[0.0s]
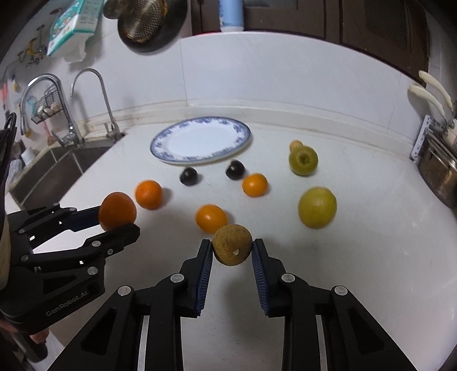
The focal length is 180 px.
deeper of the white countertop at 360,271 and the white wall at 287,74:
white wall
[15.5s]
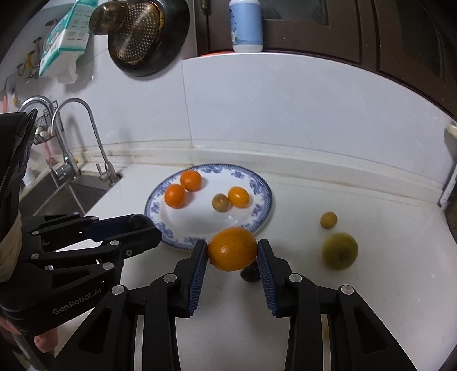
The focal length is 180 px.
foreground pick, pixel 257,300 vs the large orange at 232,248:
large orange at 232,248
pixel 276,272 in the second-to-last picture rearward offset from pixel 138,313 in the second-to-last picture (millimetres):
24
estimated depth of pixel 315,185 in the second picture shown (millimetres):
329
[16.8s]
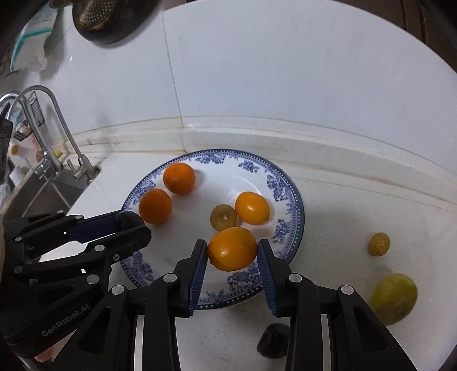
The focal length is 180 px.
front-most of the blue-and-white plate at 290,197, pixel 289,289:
pixel 289,289
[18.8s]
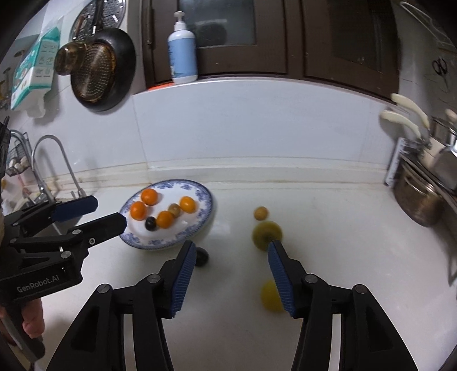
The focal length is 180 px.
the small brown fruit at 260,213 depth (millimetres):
320
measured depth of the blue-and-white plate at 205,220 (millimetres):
318
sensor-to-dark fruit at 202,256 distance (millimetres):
244
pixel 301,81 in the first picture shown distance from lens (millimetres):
350
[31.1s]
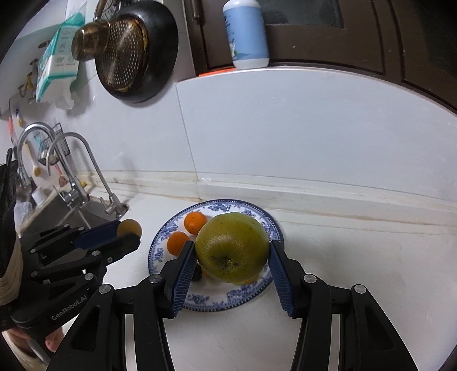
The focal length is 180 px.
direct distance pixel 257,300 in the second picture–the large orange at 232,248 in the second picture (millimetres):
108
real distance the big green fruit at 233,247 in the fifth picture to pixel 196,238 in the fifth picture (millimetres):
27
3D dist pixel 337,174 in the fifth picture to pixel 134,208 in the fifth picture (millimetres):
445
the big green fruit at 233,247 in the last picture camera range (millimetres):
99
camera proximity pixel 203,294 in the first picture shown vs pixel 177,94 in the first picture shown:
pixel 203,294 in the first picture shown
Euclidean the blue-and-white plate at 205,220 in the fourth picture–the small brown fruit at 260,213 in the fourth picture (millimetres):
102
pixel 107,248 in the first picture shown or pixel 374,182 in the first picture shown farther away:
pixel 374,182 in the first picture shown
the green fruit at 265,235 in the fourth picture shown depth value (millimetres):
252
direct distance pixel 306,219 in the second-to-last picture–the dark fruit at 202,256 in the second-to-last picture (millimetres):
209
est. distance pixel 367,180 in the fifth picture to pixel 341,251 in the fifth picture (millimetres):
130
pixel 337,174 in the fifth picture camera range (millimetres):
258
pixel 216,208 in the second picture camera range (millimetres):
274
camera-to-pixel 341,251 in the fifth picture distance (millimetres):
222
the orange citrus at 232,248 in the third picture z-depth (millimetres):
107
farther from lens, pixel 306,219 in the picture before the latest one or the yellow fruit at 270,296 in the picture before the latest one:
pixel 306,219 in the picture before the latest one
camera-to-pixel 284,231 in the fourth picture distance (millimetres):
301
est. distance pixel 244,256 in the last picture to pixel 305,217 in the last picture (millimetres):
238
